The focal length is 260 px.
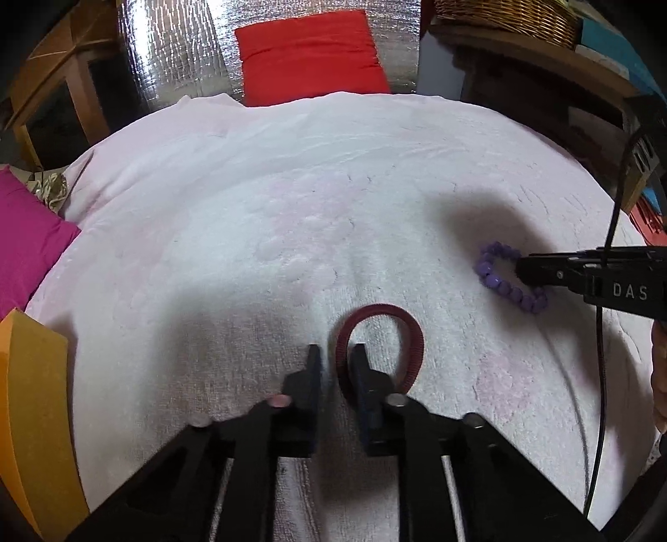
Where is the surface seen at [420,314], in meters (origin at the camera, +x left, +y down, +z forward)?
(-0.047, 0.015, 0.133)

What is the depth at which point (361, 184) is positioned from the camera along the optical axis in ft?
0.667

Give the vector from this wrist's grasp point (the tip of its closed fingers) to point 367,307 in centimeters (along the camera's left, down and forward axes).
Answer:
(-1.9, -2.4, 0.6)

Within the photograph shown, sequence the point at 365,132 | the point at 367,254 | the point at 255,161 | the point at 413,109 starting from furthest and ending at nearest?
1. the point at 413,109
2. the point at 365,132
3. the point at 255,161
4. the point at 367,254

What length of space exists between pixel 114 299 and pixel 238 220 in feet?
0.426

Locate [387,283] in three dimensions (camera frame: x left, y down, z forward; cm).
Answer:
(-3.2, -0.2, 14.7)

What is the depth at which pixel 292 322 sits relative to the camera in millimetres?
138

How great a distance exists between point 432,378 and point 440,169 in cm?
19.9

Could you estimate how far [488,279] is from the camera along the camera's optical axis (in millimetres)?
138

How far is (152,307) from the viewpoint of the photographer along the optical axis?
0.494 feet

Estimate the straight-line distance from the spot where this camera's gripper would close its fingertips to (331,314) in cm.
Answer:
2.1

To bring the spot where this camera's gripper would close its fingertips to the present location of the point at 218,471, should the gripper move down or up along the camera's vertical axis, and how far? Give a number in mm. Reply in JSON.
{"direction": "down", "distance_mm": 21}

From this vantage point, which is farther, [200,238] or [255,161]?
[255,161]

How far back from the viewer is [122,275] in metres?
0.172

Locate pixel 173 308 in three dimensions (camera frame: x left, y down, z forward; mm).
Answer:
(108, 15, 150)

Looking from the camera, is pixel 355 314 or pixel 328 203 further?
pixel 328 203

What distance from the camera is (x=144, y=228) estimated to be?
8.21 inches

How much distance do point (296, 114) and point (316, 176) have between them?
241mm

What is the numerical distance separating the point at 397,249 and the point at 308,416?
119 millimetres

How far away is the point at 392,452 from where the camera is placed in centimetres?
6.7

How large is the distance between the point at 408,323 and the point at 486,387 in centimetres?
5.5

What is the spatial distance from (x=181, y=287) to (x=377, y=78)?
2.336 feet

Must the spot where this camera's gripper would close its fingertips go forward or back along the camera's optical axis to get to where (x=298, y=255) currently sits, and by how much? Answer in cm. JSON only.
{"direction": "forward", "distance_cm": 3.5}

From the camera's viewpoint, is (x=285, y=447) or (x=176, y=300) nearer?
(x=285, y=447)

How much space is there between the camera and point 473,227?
169mm

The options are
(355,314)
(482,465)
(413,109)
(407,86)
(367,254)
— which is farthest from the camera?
(407,86)

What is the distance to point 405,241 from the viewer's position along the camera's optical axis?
0.164 meters
